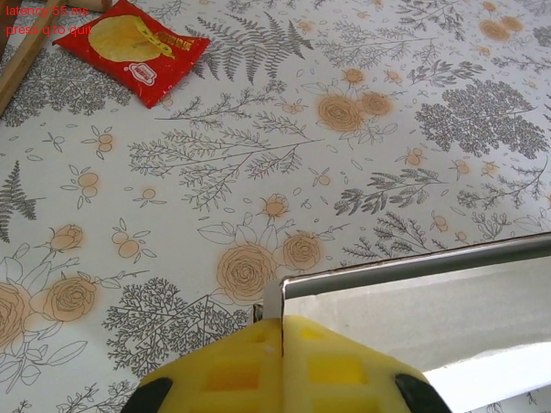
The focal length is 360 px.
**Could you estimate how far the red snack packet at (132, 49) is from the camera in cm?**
29.2 centimetres

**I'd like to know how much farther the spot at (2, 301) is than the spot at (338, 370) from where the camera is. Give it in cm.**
13.1 centimetres

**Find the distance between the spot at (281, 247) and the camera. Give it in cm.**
25.0 centimetres

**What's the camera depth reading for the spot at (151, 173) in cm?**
26.0 centimetres

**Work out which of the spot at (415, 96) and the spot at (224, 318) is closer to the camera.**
The spot at (224, 318)

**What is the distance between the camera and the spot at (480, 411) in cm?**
22.0 centimetres

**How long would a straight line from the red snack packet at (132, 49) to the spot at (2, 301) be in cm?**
20.8 centimetres

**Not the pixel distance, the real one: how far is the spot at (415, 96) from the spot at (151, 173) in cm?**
26.4 centimetres

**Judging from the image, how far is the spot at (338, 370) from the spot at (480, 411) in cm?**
21.0 centimetres

